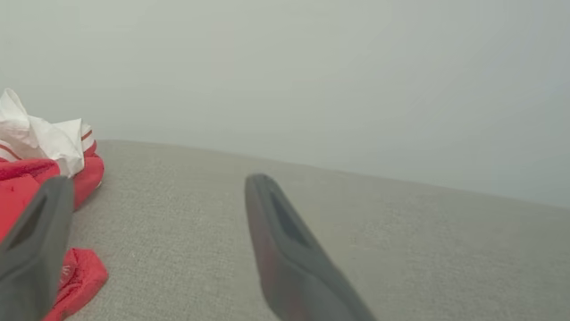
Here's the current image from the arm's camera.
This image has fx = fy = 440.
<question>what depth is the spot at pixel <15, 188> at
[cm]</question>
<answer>about 27.7 cm</answer>
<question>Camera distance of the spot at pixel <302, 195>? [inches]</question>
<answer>about 18.3 in</answer>
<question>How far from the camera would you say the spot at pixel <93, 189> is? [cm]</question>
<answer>about 40.1 cm</answer>
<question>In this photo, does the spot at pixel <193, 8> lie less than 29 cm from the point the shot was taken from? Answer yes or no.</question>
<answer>no</answer>
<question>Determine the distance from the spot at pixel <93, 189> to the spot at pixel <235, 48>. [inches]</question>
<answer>about 14.7 in</answer>
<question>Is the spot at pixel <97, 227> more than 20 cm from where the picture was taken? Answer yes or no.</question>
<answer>yes</answer>
